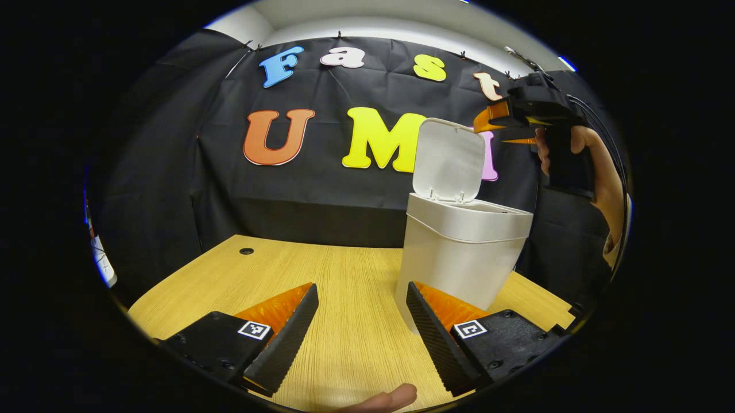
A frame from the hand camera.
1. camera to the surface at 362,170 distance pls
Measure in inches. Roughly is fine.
27 inches
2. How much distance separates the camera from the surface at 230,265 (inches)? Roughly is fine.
16 inches
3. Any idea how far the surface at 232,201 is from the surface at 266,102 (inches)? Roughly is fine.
19 inches
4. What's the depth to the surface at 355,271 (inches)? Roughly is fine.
20 inches
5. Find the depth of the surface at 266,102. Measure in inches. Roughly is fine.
23 inches
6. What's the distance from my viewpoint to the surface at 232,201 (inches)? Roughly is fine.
24 inches
